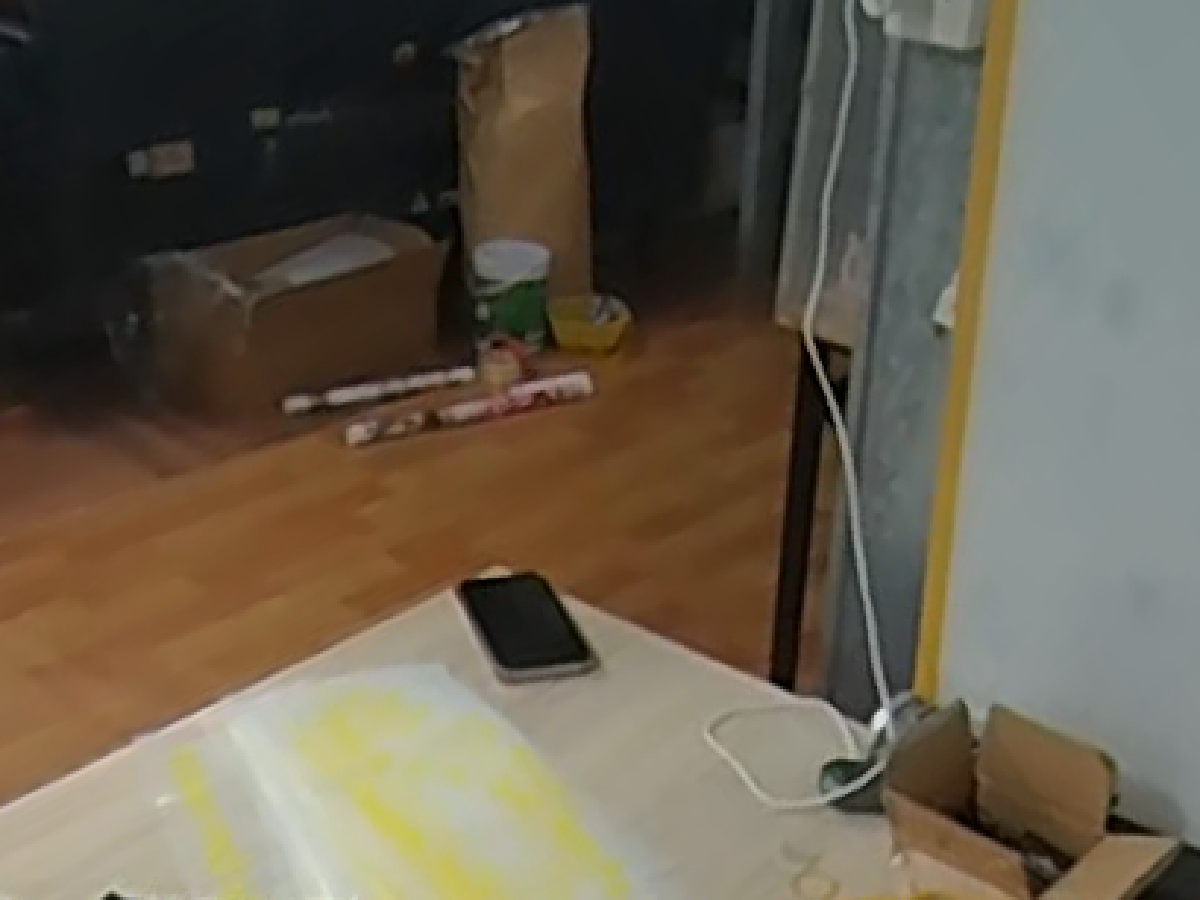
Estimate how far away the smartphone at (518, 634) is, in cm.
140.3
